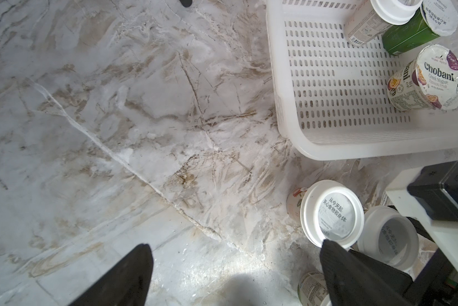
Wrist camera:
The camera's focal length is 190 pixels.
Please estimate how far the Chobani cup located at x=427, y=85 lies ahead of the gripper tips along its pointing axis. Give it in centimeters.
I'd say 20.9 centimeters.
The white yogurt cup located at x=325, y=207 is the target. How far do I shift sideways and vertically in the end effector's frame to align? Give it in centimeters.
Move 9.8 centimeters to the right and 6.2 centimeters down.
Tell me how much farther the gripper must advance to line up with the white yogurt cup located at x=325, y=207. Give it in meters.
I'd say 0.092 meters.
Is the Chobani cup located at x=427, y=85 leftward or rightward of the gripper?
Should be right.
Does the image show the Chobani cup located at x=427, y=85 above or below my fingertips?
In the image, the Chobani cup located at x=427, y=85 is above the fingertips.
